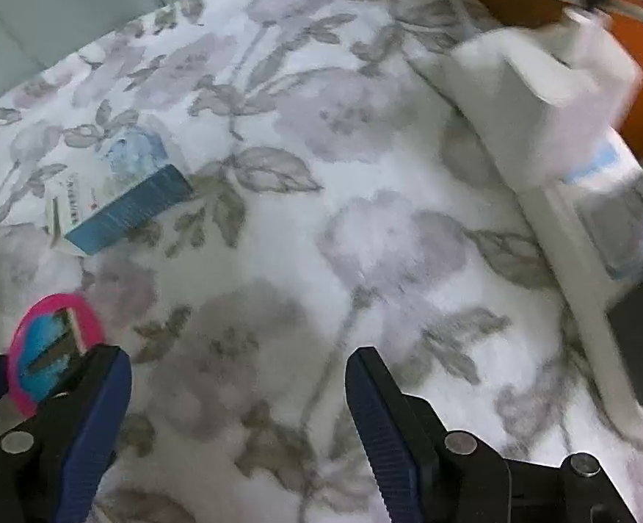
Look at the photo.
From where this photo was taken, how far away is point (167,71)?
27.0 centimetres
Please estimate how far point (169,451) lies from point (271,245).
10.0 centimetres
camera to point (158,237) distance pls
21.6 centimetres
Checking: how far is point (529,250) from my camera right now?
17.1 centimetres
Is point (174,67) out past 13 centimetres from the camera?
yes
Give the depth of point (271,245) relative to the camera.
19.9 centimetres
